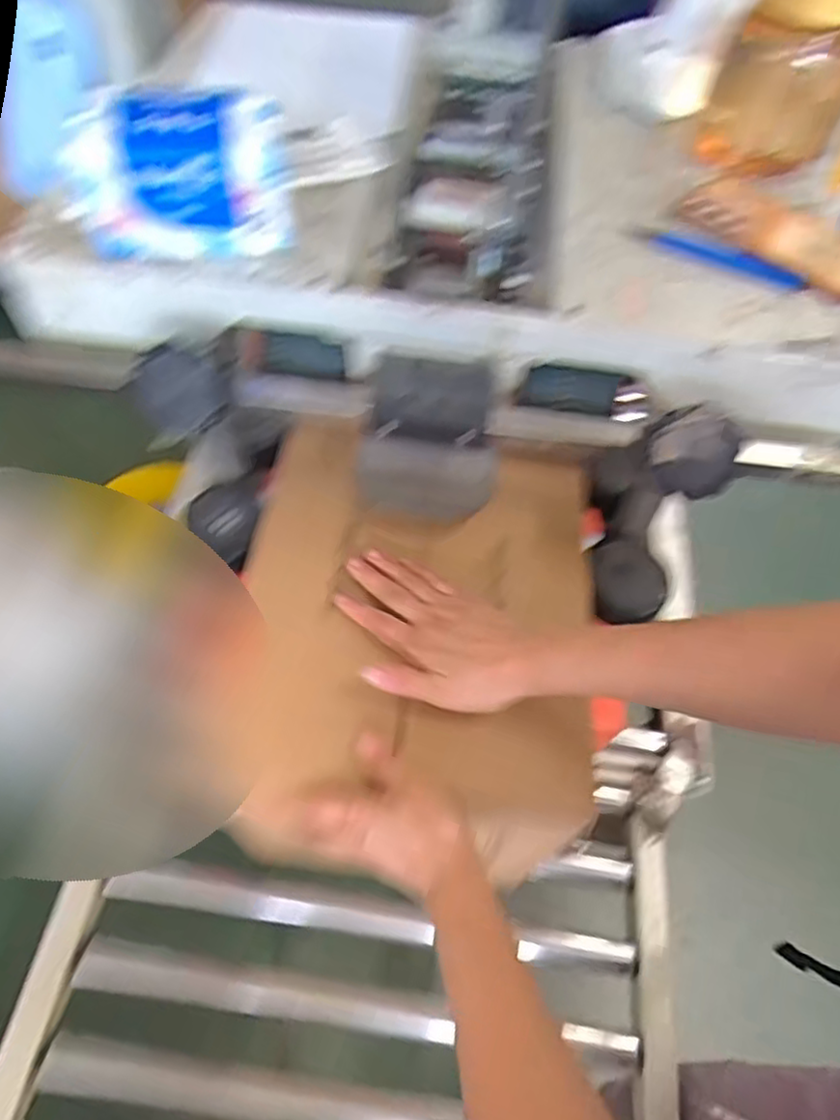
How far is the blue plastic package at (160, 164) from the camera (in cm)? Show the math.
Opposite edges: (57, 173), (289, 173)
True span ≈ 17.1 cm
Span in pixels = 289 − 57 = 232 px
Focal length ≈ 670 px
Distance from the camera = focal length × true span ÷ span in pixels = 670 × 17.1 ÷ 232 = 49.4 cm
